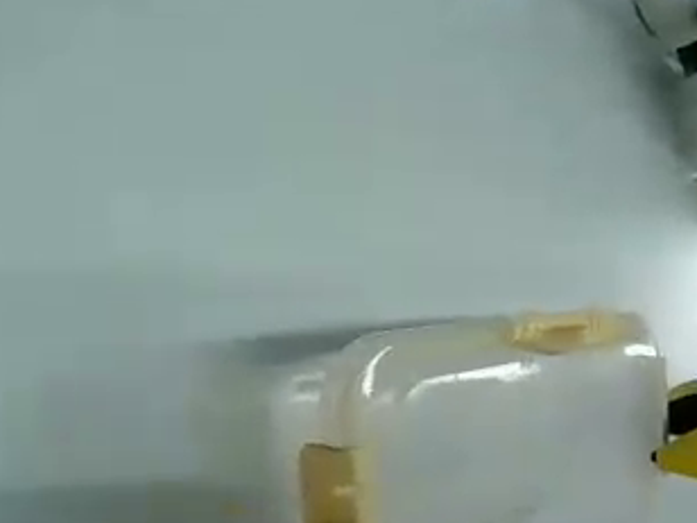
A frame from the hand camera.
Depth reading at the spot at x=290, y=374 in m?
0.179 meters
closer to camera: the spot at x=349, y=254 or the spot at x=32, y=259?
The spot at x=32, y=259
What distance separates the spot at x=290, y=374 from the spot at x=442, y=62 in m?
0.195 meters
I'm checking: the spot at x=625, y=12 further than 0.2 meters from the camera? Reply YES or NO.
YES
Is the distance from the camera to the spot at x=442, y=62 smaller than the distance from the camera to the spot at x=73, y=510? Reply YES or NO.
NO
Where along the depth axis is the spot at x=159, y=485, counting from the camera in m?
0.144 meters
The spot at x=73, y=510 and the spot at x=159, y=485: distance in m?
0.034 meters
